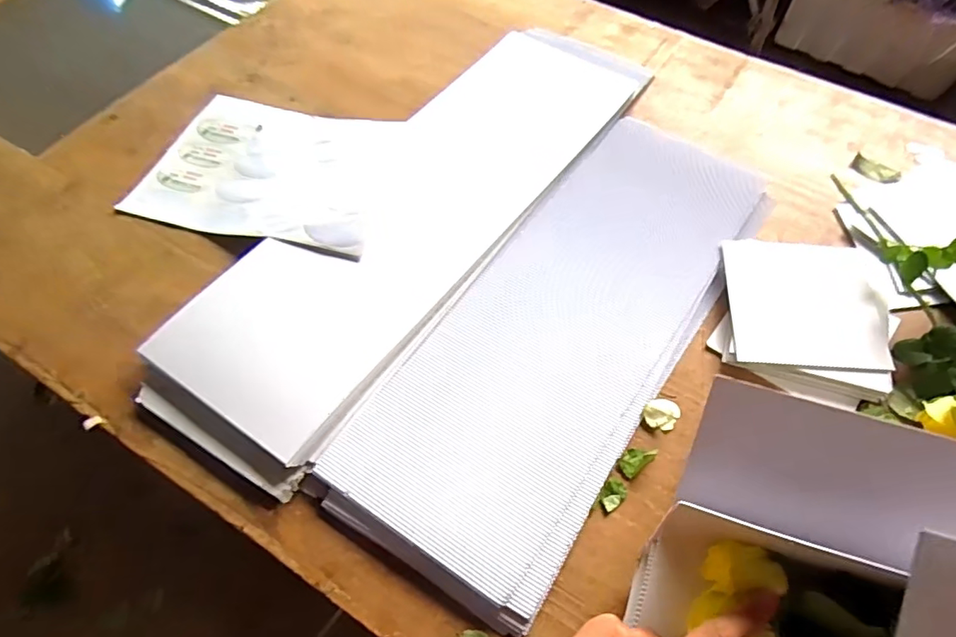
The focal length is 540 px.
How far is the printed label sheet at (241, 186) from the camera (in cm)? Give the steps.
Opposite edges: (115, 204), (364, 244)
Physical span: about 30.8 cm
Span in pixels = sqrt((364 - 115)^2 + (244 - 204)^2) = 252 px
Distance = focal length * physical span / span in pixels = 540 * 30.8 / 252 = 66.0 cm
